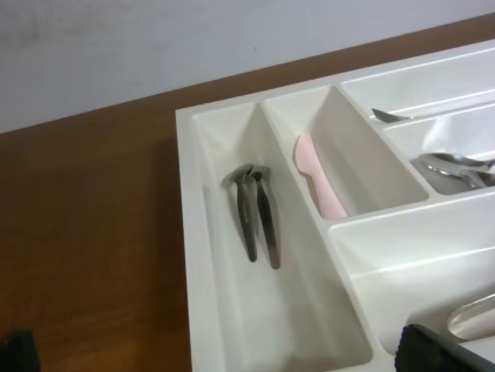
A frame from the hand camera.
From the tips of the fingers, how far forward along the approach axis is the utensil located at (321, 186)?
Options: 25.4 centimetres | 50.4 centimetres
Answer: 25.4 centimetres
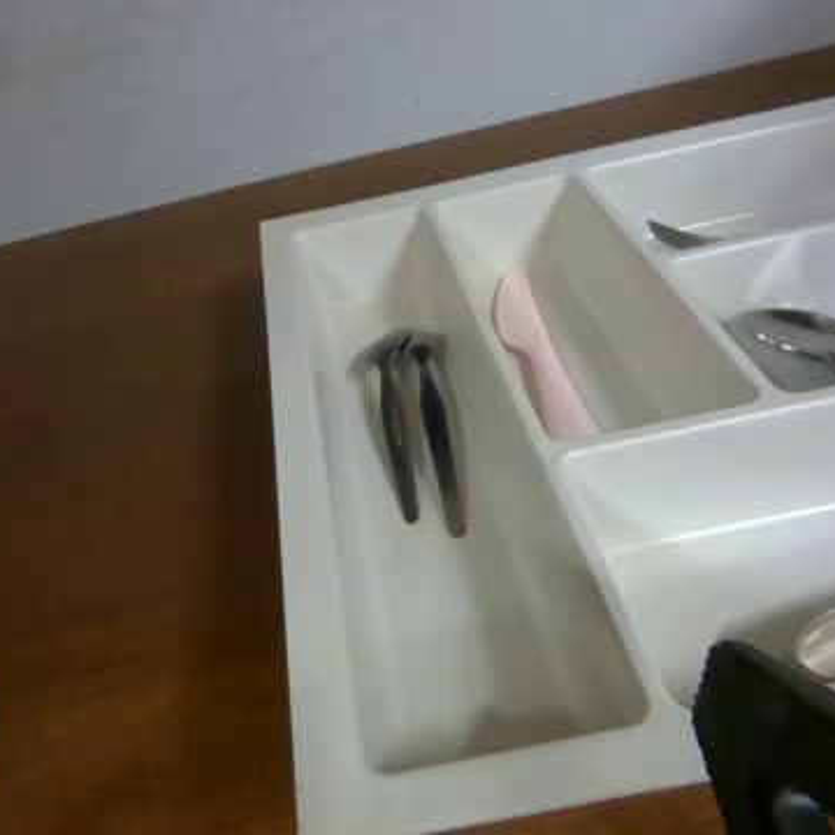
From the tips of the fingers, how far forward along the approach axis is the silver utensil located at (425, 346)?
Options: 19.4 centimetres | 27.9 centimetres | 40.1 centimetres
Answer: 27.9 centimetres
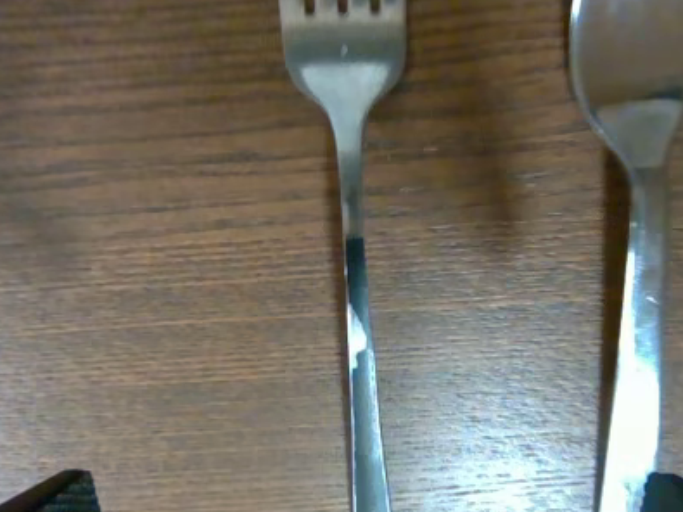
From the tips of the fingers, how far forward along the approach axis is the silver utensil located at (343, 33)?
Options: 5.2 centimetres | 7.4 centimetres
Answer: 5.2 centimetres
